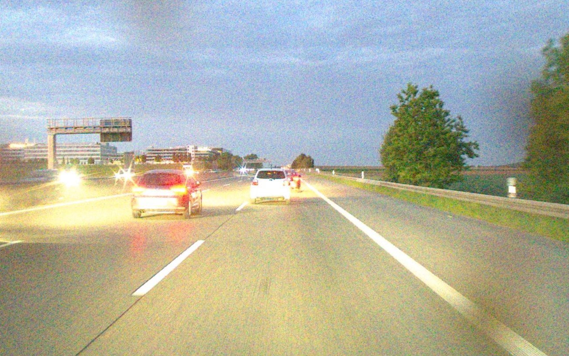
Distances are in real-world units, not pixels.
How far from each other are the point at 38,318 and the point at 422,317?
3963 mm

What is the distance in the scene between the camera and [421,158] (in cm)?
5328

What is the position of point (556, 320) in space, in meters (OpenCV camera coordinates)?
(2.79, 1.40, 7.25)

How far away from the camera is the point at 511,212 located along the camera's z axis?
65.6ft

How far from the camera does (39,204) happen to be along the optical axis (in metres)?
27.9

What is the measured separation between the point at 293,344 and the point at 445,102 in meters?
50.1

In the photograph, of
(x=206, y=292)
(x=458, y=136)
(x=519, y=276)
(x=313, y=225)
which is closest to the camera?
(x=206, y=292)

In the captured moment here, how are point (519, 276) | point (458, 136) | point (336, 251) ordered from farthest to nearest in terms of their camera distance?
1. point (458, 136)
2. point (336, 251)
3. point (519, 276)

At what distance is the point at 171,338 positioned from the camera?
21.4ft

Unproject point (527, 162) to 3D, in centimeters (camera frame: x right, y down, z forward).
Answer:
(951, -57, 2765)

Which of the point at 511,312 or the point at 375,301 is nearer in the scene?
the point at 511,312

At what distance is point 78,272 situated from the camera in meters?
10.6

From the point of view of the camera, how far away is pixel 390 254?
1295 cm

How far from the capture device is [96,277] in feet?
33.1

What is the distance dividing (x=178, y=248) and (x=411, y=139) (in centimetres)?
4193

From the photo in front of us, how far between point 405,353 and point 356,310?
1.75 m

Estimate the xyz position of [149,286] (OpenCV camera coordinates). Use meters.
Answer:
(-1.76, 1.34, 9.33)

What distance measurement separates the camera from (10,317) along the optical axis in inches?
294

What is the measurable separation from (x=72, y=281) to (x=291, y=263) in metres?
3.53

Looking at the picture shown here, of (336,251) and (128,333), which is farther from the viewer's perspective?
(336,251)

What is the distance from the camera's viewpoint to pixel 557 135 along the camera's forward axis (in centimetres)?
2381

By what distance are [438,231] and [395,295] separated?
923 centimetres

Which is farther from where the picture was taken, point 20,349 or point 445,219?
point 445,219
